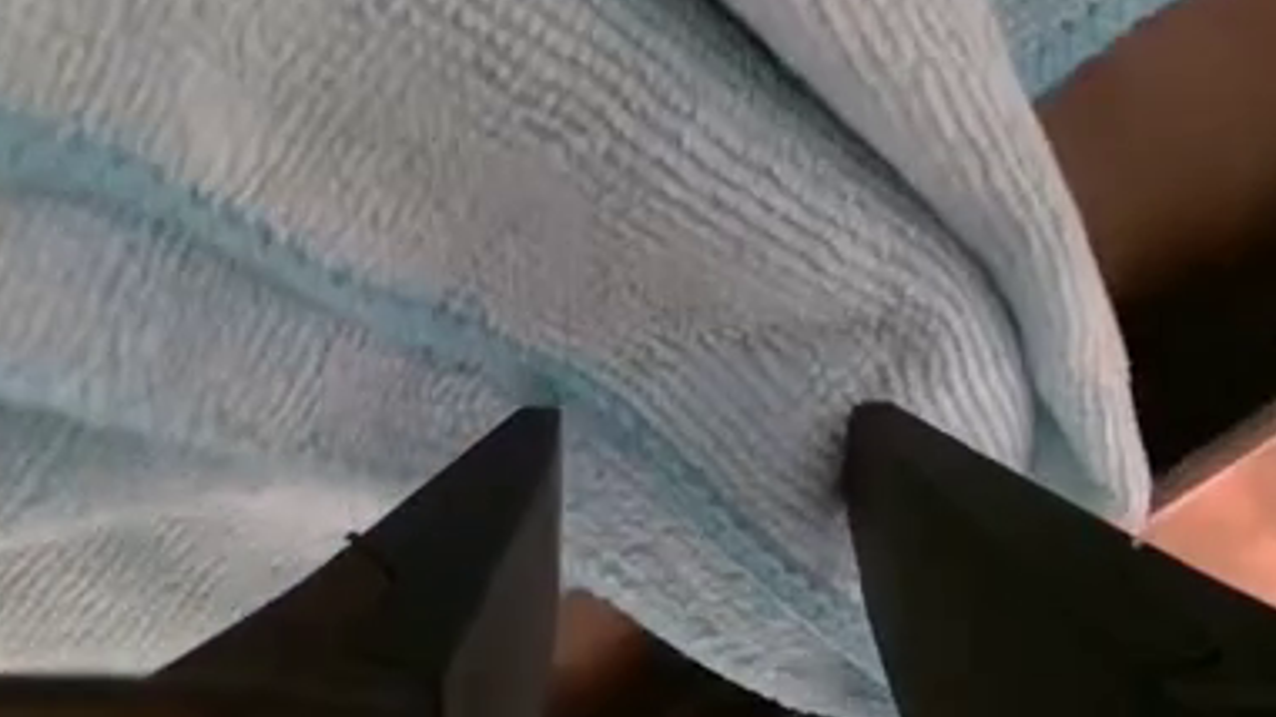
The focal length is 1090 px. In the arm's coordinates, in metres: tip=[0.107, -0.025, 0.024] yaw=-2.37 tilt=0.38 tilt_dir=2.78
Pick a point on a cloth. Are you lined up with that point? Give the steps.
Cloth: pixel (701, 460)
Going straight down, the gripper lands at: (699, 445)
Offset right in the image: about 0.001 m
Offset up in the image: about -0.002 m
Image right, in the arm's axes = (cos(yaw), sin(yaw)) = (cos(-2.37), sin(-2.37)) = (-0.717, -0.697)
Image up, in the arm's axes = (-sin(yaw), cos(yaw)) = (0.697, -0.717)
Move = offset right * image right + offset up * image up = 0.001 * (-0.717, -0.697) + (-0.002) * (0.697, -0.717) = (-0.002, 0.001) m
Goal = tip + move = (0.107, -0.025) + (-0.002, 0.001) = (0.105, -0.024) m
Length of the move = sqrt((-0.002)^2 + 0.001^2) = 0.002 m
Lined up (within 0.02 m)? 0.002 < 0.02, so yes
